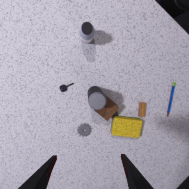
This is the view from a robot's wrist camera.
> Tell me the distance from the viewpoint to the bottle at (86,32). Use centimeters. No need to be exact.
It's about 40 centimeters away.
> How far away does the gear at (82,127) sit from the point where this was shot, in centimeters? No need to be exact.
The depth is 57 centimeters.
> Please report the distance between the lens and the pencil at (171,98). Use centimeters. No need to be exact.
Depth: 57 centimeters.
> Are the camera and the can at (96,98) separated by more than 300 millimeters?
yes
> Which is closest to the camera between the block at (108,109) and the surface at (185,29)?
The block at (108,109), by the look of it.
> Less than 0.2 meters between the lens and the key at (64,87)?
no
